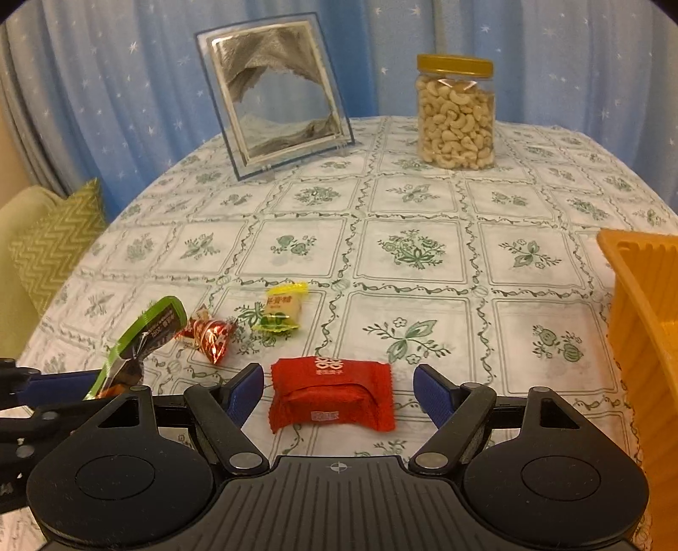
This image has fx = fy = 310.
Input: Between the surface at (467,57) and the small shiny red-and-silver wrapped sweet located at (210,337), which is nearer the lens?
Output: The small shiny red-and-silver wrapped sweet located at (210,337).
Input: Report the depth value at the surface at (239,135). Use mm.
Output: ~340mm.
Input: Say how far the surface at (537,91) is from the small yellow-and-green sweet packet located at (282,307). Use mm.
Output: ~661mm.
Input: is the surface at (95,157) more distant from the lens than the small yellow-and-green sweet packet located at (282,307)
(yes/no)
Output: Yes.
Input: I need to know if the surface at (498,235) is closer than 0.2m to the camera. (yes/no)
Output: No.
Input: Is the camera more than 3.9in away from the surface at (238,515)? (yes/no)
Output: No.
